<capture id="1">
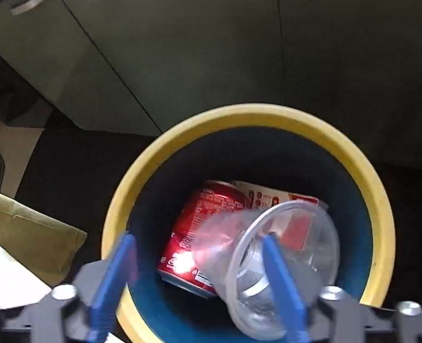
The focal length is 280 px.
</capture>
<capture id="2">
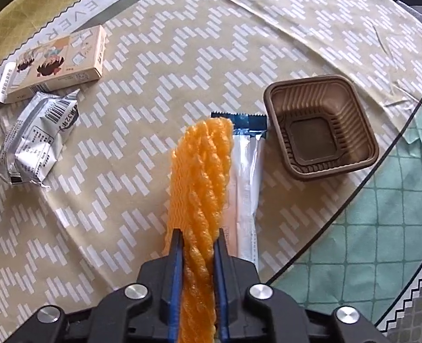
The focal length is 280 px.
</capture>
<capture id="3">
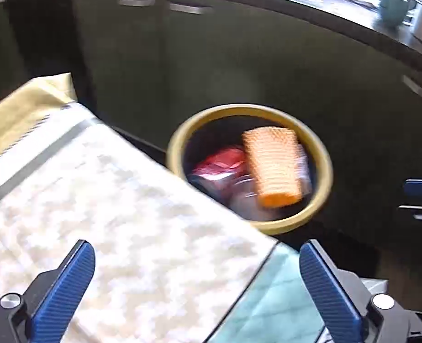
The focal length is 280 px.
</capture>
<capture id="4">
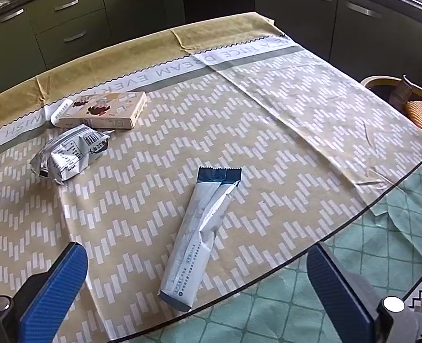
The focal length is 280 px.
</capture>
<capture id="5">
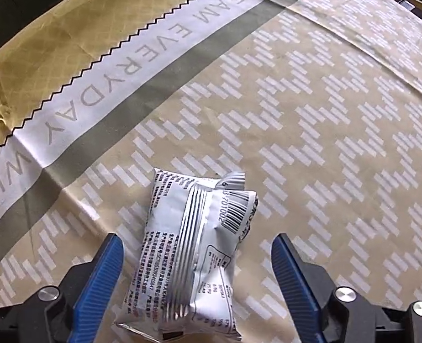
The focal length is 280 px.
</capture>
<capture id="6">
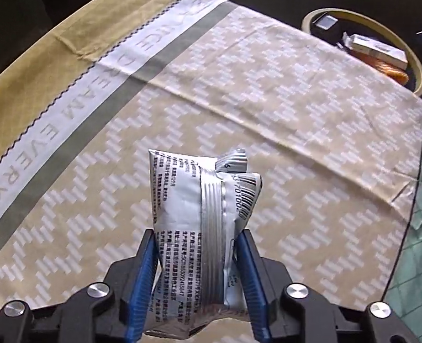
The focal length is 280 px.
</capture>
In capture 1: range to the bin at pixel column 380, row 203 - 18.0 cm
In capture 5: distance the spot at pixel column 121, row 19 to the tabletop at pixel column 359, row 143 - 21.7 cm
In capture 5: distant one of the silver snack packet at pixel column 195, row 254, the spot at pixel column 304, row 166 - the spot at pixel column 304, row 166
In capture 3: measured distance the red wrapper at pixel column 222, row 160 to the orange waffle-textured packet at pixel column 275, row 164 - 9.9 cm
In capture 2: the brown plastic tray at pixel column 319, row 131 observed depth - 19.3 cm
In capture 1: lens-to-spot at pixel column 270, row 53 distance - 47.5 cm
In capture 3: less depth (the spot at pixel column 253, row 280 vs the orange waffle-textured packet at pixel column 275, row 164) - the spot at pixel column 253, row 280
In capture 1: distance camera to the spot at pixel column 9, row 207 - 33.9 cm
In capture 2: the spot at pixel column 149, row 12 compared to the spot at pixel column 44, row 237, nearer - the spot at pixel column 44, row 237
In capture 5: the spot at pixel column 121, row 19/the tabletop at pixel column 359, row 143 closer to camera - the tabletop at pixel column 359, row 143
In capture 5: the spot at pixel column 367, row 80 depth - 19.5 cm
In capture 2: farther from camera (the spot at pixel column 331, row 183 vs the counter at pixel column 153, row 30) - the counter at pixel column 153, row 30
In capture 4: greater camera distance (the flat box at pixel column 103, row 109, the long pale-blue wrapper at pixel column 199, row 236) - the flat box
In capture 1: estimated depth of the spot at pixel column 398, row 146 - 62.8 cm
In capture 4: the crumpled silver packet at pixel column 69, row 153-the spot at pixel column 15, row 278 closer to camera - the spot at pixel column 15, row 278
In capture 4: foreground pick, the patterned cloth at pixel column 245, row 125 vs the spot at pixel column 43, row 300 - the spot at pixel column 43, row 300
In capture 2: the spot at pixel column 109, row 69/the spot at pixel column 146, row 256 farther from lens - the spot at pixel column 109, row 69
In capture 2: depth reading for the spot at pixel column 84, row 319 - 7.1 cm
